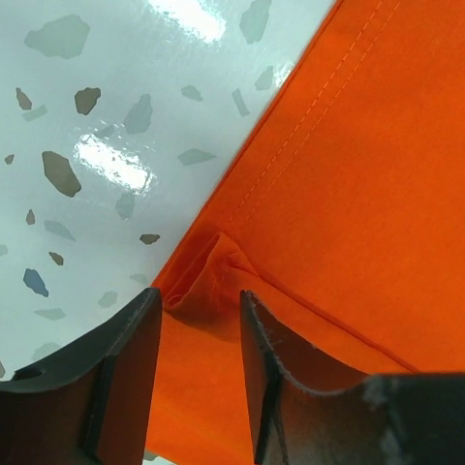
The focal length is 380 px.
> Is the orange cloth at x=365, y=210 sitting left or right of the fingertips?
Right, that's it.
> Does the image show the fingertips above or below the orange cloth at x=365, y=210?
In the image, the fingertips are below the orange cloth at x=365, y=210.
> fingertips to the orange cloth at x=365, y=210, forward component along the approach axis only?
The orange cloth at x=365, y=210 is 3.6 cm ahead.
